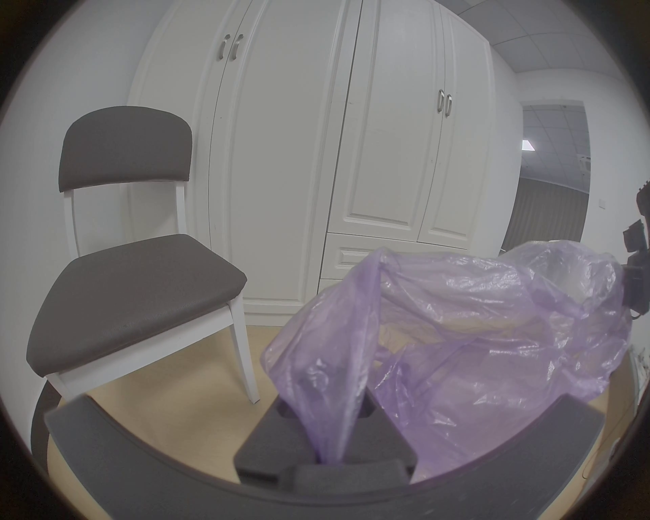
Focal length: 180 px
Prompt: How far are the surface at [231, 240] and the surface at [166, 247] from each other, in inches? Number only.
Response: 9.3

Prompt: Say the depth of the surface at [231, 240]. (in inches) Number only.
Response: 21.7

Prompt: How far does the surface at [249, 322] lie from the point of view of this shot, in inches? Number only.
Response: 28.0

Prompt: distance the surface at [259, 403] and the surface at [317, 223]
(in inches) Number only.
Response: 23.8

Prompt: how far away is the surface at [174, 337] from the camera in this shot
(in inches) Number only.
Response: 7.6

